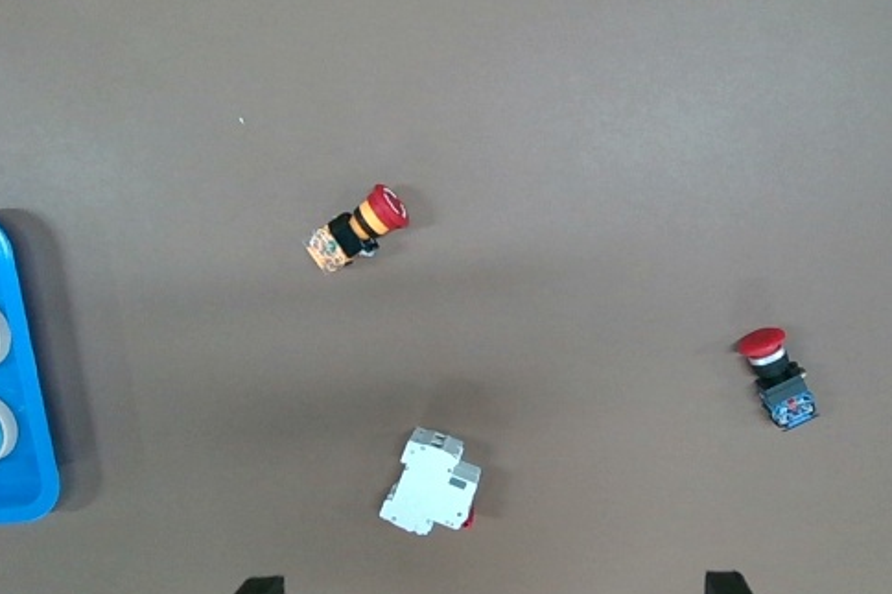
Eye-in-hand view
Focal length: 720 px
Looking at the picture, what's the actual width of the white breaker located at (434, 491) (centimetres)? 6.1 centimetres.
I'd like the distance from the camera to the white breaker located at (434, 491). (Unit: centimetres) 58.2 centimetres.
